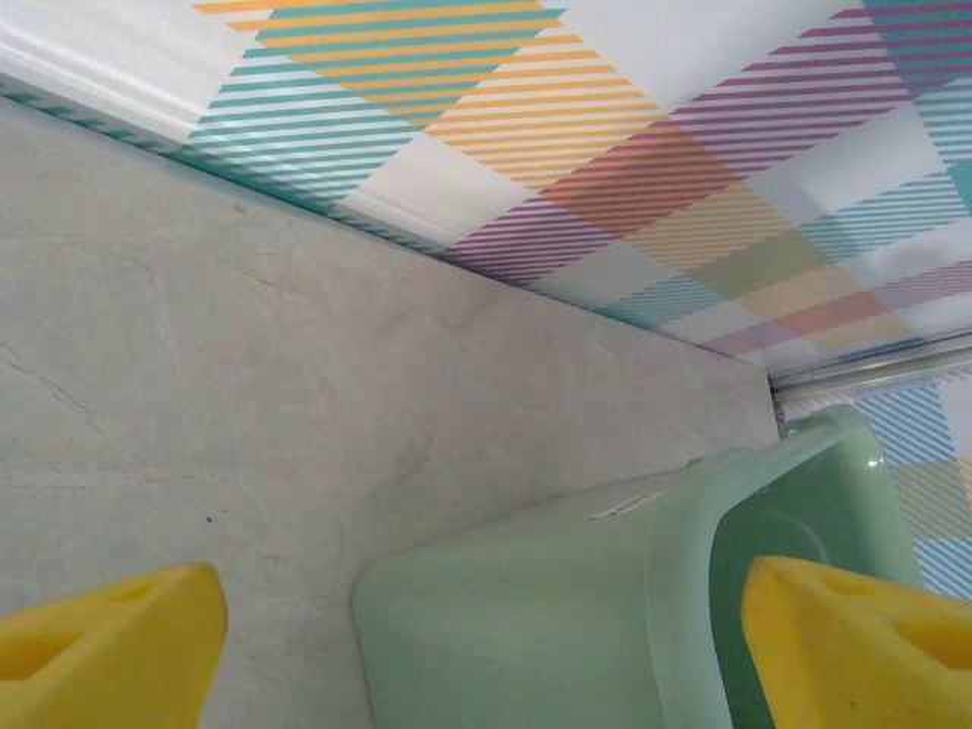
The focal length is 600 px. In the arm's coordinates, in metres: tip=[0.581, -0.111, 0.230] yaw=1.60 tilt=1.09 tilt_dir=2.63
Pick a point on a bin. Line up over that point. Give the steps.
Bin: pixel (582, 611)
Going straight down, the gripper lands at: (107, 613)
Error right in the picture ≈ 0.090 m
Error up in the picture ≈ -0.002 m
Picture right, in the arm's axes = (cos(yaw), sin(yaw)) = (cos(1.60), sin(1.60)) = (-0.029, 1.000)
Picture up, in the arm's axes = (-sin(yaw), cos(yaw)) = (-1.000, -0.029)
Move = error right × picture right + error up × picture up = 0.090 × (-0.029, 1.000) + (-0.002) × (-1.000, -0.029) = (-0.001, 0.090) m
Goal = tip + move = (0.581, -0.111) + (-0.001, 0.090) = (0.580, -0.021) m
Distance to move = √((-0.001)² + 0.090²) = 0.090 m
Already lined up (within 0.02 m)? 0.090 ≥ 0.02, so no
